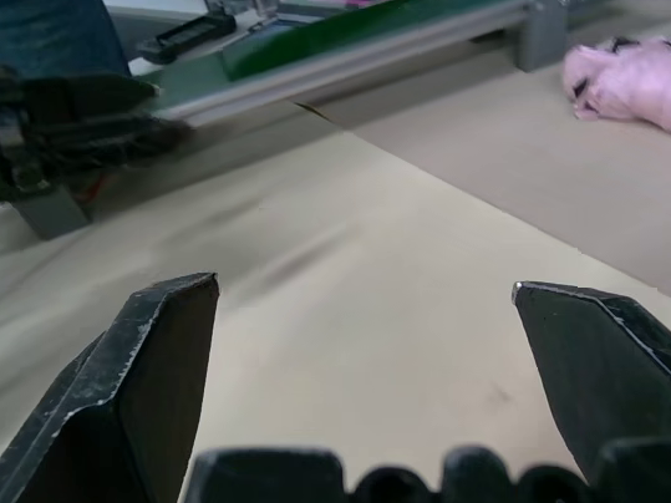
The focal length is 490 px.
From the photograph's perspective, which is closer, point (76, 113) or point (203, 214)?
point (76, 113)

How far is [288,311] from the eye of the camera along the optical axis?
302 mm

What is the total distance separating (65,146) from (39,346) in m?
0.137

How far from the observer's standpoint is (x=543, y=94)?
0.444 m

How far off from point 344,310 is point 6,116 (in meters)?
0.214

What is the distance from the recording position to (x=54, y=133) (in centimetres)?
28.0

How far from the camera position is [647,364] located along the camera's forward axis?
0.213ft

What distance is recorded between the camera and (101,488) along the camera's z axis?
0.060 metres

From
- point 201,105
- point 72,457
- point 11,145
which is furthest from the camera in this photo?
point 201,105

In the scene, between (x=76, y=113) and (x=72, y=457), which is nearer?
(x=72, y=457)

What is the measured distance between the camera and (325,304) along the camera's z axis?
301 mm

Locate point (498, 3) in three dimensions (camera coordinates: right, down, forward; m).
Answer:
(0.133, -0.202, 0.402)

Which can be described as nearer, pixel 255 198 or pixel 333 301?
pixel 333 301

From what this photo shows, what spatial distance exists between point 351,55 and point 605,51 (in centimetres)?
19.9

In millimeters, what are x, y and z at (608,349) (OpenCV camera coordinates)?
(41, 15, 73)

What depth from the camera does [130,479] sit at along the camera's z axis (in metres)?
0.061

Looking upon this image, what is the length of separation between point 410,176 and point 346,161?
6.1 cm

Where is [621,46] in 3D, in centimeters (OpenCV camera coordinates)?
(22.2, -15.9, 38.3)

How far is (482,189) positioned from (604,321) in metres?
0.298

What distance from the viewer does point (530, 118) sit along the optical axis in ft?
1.375

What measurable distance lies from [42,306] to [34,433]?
1.139 feet

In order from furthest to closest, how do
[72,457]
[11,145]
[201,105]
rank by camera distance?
1. [201,105]
2. [11,145]
3. [72,457]

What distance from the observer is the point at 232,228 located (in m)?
0.379
